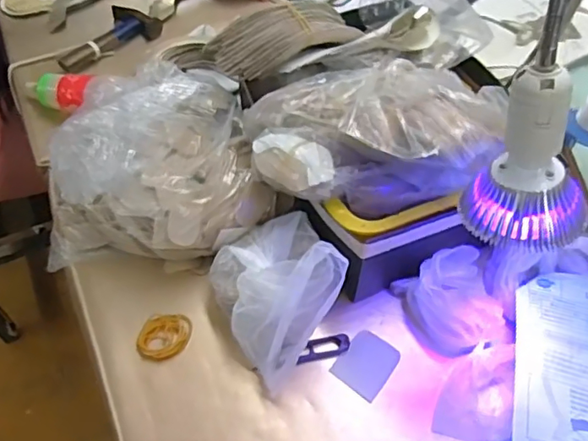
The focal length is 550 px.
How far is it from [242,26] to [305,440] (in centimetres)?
44.4

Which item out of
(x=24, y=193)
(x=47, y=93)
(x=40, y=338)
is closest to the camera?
(x=47, y=93)

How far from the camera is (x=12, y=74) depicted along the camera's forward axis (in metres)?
0.76

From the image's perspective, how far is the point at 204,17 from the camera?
2.795 ft

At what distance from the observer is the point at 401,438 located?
0.52 metres

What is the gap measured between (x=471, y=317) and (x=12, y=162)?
72.7 cm

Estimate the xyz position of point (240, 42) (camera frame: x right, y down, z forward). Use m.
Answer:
(-0.060, -0.199, 0.621)

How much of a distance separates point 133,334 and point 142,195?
0.14m

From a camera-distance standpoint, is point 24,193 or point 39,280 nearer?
point 24,193

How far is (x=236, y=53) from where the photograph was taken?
625 mm

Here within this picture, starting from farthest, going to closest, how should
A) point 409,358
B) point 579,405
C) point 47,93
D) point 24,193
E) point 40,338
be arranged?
point 40,338 > point 24,193 > point 47,93 > point 409,358 > point 579,405

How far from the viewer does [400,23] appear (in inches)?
24.42

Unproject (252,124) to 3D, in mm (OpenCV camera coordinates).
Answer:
(-44, -100, 578)

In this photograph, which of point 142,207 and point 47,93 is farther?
point 47,93

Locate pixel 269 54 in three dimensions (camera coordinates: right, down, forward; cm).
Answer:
(-2.7, -18.3, 61.5)

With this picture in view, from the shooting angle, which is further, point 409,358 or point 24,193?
point 24,193

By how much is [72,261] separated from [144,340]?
13.7cm

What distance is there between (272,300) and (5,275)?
0.96 m

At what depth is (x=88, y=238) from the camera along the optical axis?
2.010 ft

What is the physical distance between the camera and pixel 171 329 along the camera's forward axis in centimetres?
57.0

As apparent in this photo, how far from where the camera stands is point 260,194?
1.966 ft

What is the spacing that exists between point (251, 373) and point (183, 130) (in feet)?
0.85

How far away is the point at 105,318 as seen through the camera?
0.58 meters
